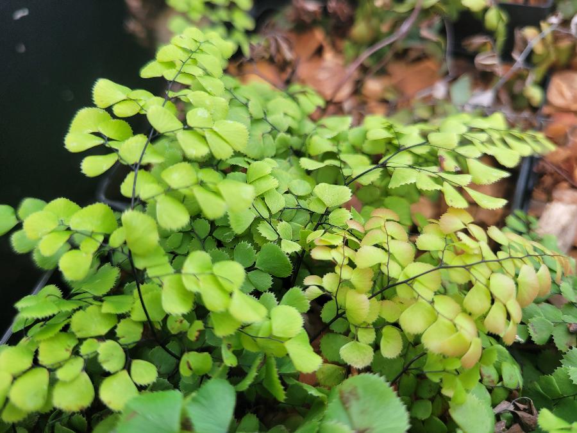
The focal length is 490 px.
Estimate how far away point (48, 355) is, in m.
0.149
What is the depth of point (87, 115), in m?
0.172
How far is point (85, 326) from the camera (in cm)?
15.7
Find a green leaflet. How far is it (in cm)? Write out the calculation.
Pixel: (140, 231)
Opposite edges: (130, 210), (149, 252)
Size in the image = sqrt((149 - 130)^2 + (252 - 210)^2) = 46 px
Actual size: about 1.4 cm
Depth = focal length * actual size / size in the image = 490 * 1.4 / 46 = 14.9 cm
